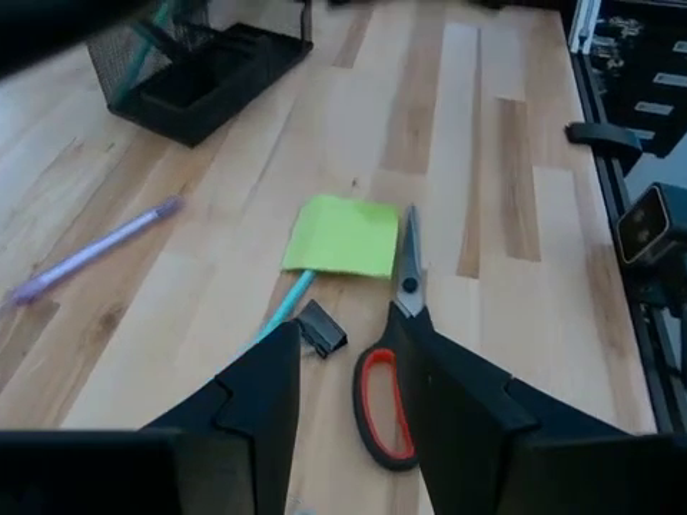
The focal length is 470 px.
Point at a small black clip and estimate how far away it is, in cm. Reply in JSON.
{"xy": [322, 334], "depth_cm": 28.2}
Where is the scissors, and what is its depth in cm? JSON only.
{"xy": [408, 305], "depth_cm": 30.0}
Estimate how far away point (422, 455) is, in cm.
8.9
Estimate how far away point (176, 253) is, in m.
0.330
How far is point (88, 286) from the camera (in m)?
0.311
